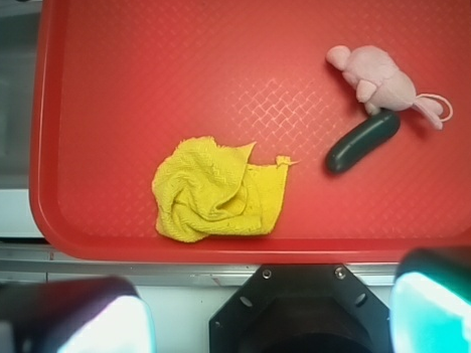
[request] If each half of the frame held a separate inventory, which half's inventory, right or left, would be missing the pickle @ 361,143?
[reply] Left.
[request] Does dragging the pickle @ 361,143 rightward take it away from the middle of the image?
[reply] Yes.
